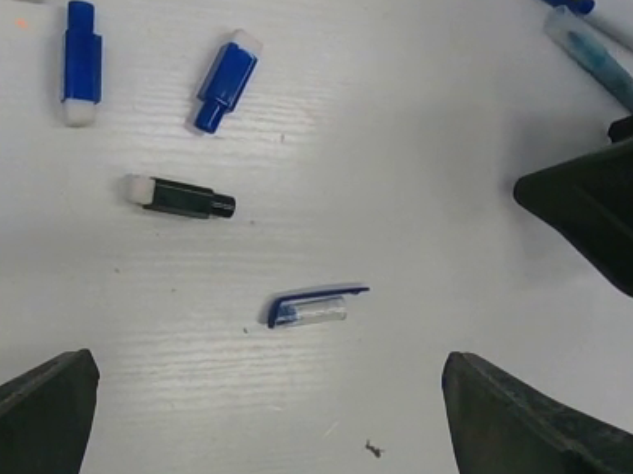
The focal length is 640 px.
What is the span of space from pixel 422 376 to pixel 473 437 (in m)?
0.187

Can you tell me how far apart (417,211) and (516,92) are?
82mm

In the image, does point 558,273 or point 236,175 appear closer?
point 236,175

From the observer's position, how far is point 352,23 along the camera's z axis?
0.915 ft

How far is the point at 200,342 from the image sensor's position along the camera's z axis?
0.837ft

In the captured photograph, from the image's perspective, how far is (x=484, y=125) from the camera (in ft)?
1.044

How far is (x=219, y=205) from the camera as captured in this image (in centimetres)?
24.5

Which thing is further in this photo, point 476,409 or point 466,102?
point 466,102

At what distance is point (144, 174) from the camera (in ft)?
0.790

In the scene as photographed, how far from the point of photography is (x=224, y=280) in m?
0.259

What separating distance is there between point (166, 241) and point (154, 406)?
0.216 ft

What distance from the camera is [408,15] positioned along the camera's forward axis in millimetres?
292

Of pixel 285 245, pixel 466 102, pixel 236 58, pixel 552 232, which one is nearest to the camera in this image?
pixel 236 58

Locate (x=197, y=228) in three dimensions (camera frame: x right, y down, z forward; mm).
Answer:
(-47, -3, 252)

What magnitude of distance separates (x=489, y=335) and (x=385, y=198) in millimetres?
97

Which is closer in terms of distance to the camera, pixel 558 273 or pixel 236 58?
pixel 236 58

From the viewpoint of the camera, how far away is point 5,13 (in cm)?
21.5

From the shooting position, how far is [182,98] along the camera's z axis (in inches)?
9.68

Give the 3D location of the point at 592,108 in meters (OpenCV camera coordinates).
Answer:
(0.147, -0.068, 0.353)

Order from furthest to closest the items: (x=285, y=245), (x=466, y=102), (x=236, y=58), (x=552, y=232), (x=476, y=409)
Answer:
(x=552, y=232) > (x=466, y=102) > (x=285, y=245) > (x=236, y=58) > (x=476, y=409)

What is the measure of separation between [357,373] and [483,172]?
4.58 inches

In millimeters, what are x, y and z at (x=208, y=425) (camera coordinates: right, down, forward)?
(-45, 79, 259)

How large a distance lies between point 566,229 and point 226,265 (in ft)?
0.501
